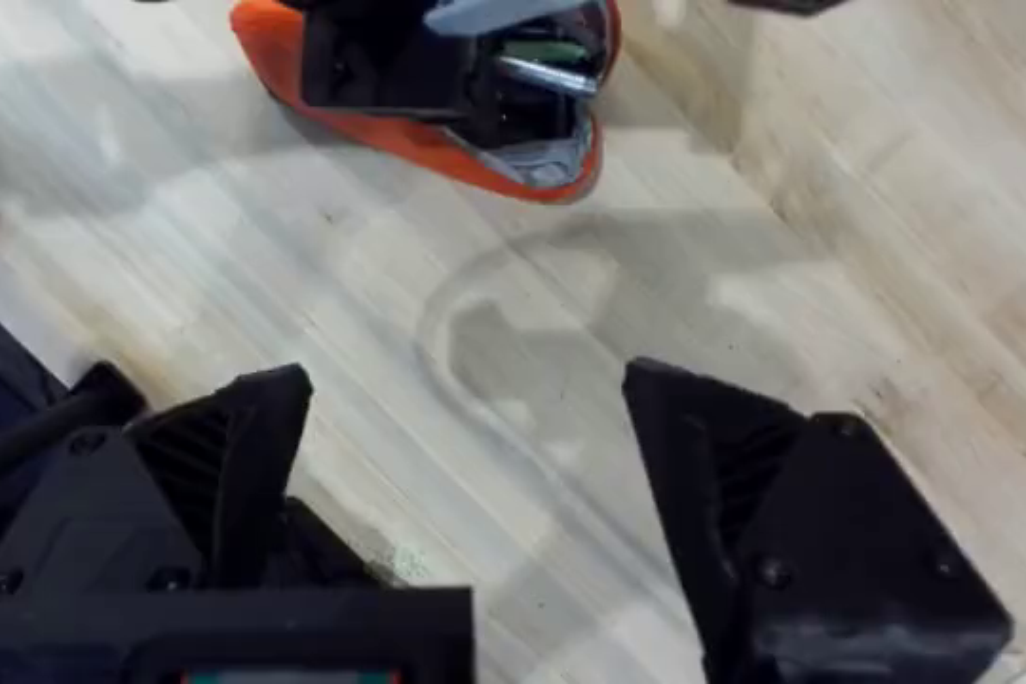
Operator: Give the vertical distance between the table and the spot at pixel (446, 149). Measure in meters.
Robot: It's 0.077 metres up.
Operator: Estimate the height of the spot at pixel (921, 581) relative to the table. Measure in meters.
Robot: It's 0.386 metres up.
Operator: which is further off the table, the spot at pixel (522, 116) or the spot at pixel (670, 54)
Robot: It's the spot at pixel (522, 116).
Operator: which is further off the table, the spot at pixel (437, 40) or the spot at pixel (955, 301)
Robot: The spot at pixel (437, 40) is higher.
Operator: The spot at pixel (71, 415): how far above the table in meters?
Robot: It's 0.057 metres up.
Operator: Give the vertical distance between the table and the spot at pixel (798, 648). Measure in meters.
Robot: Its height is 0.392 metres.
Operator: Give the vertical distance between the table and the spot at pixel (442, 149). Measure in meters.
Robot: It's 0.075 metres up.
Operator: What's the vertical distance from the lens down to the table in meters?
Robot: The camera is at 0.469 metres.
